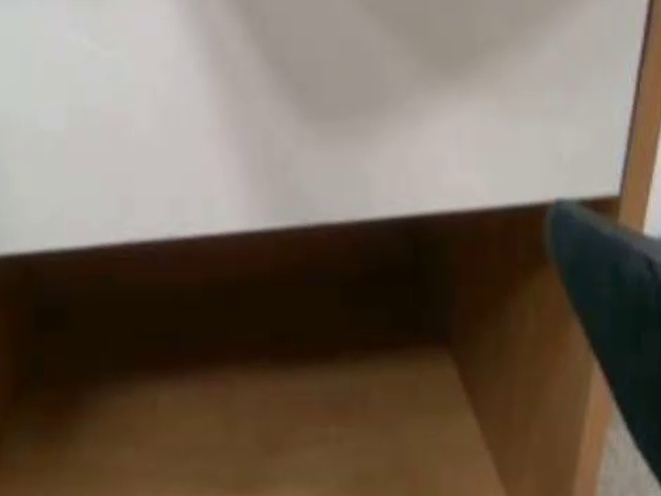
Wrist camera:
What's the length of the vector from the spot at (466, 403) to the spot at (280, 98)? I need it in centimetres. Roughly is fine. Just the number.
33

Of the spot at (299, 158) and the spot at (466, 403), which one is farther from the camera?
spot at (466, 403)

So how far away from us is the spot at (609, 492) in this picture? I need it in centimetres. Roughly is fine. Just the number.
62

